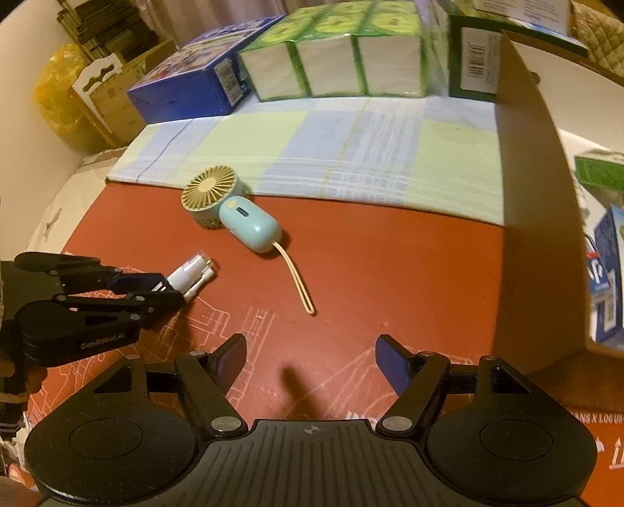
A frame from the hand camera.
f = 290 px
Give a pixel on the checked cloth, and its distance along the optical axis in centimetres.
(332, 151), 29.6 cm
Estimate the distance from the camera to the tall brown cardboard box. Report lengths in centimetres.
Looks like 15.9 cm.
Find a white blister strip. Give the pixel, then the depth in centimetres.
I can't tell, because I don't see any white blister strip.
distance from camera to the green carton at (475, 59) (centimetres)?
About 24.5 cm.
